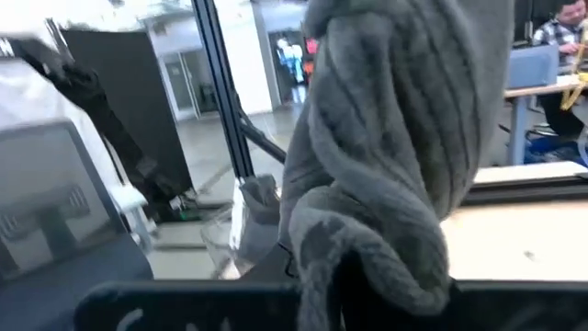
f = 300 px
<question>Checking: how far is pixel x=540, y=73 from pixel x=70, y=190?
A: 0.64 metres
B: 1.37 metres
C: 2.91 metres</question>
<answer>C</answer>
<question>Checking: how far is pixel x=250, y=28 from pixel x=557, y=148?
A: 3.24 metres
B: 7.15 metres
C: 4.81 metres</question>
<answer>A</answer>
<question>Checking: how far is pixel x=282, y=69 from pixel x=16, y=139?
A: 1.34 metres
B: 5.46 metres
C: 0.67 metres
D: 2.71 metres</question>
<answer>D</answer>
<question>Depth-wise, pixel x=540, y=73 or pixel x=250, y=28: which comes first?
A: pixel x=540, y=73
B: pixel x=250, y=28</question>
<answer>A</answer>
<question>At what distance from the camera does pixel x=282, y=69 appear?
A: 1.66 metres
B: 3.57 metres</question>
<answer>B</answer>
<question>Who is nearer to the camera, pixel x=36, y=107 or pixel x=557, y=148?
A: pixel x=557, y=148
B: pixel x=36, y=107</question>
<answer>B</answer>
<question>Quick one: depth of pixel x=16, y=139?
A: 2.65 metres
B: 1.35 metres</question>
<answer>B</answer>
